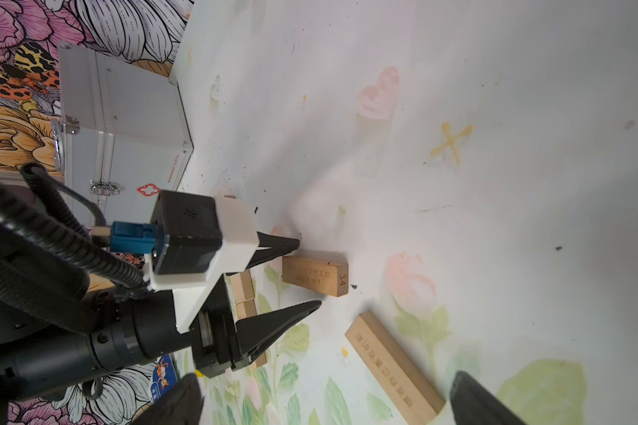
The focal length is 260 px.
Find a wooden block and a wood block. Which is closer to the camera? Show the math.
Wooden block: at (419, 402), depth: about 16.6 cm
Wood block: at (241, 294), depth: about 32.6 cm
Compare the depths: 16.6 < 32.6
Answer: wooden block
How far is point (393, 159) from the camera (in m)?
0.188
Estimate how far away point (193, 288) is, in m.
0.154
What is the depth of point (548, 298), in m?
0.131
